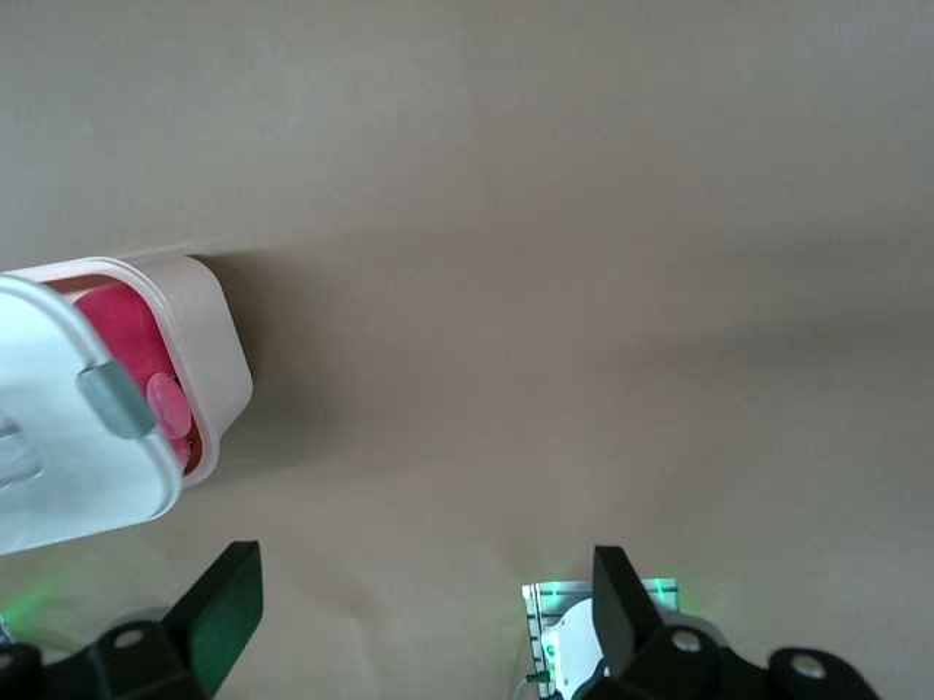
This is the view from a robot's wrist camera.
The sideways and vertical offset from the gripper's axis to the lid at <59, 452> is 299 mm to the left and 47 mm down.
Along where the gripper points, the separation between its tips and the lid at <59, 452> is 260 mm.
